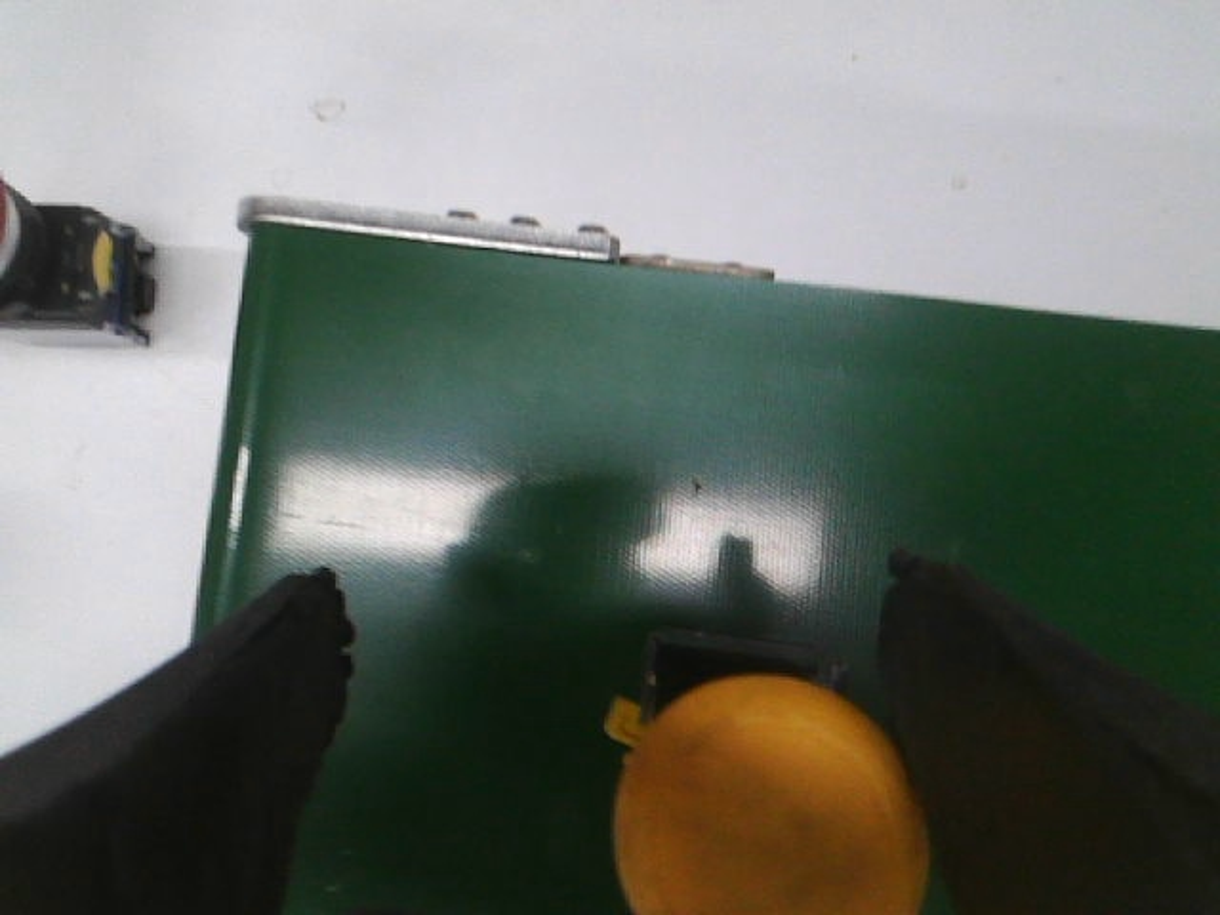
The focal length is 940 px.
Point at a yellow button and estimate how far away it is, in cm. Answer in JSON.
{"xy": [771, 797], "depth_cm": 11.1}
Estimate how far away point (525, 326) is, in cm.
19.7
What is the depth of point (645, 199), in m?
0.273
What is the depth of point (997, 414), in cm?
19.7
